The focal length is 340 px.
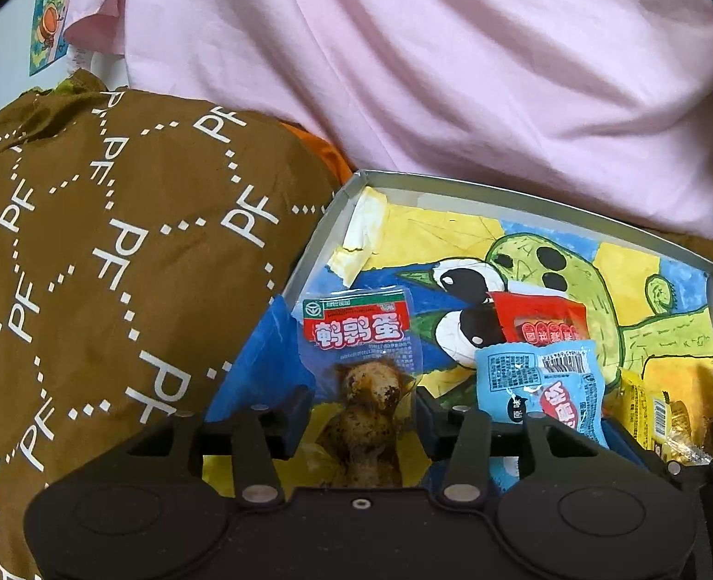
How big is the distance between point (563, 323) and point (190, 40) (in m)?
0.401

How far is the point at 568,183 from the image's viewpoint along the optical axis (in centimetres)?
25.4

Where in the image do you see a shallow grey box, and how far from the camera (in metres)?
[311,251], 0.211 metres

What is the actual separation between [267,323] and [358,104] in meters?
0.212

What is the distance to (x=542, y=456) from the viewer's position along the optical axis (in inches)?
2.50

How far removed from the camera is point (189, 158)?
0.543ft

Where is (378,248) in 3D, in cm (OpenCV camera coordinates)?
(1.6, -3.0, 25.1)

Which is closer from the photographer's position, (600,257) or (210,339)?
(210,339)

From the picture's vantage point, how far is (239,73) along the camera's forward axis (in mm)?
263

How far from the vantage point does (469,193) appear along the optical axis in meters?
0.259

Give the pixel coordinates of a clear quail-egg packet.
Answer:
[357, 334]

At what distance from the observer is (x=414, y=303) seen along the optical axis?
21.7cm

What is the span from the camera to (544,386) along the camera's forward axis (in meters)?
0.130

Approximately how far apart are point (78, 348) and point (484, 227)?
277 millimetres

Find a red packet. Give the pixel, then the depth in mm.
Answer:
(542, 316), 179 mm

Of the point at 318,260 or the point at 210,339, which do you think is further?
the point at 318,260

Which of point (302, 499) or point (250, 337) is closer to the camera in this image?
point (302, 499)

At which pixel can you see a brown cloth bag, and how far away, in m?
(104, 251), 0.134 m

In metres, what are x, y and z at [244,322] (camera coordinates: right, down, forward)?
(-0.055, 0.016, 0.162)

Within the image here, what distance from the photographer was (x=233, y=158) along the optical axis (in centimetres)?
18.0

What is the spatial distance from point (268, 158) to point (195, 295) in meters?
0.096
